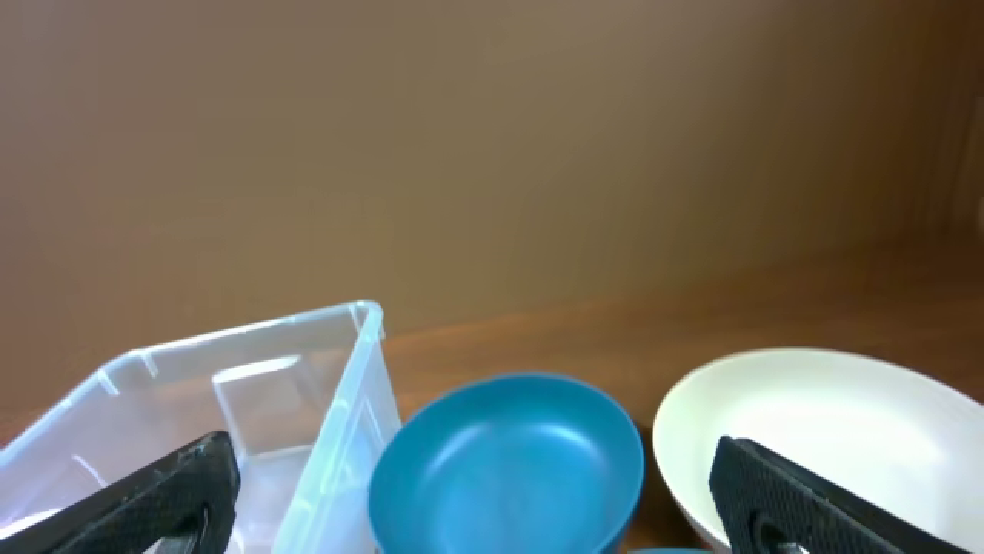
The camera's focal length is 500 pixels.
Compared with the spot now at the image centre, does the container @ (282,379) slip out of the picture earlier or later when the camera turns left?
later
If the camera turned toward the container @ (282,379) and badly overshot, from which edge of the view would the container @ (282,379) leave, left or right?
right
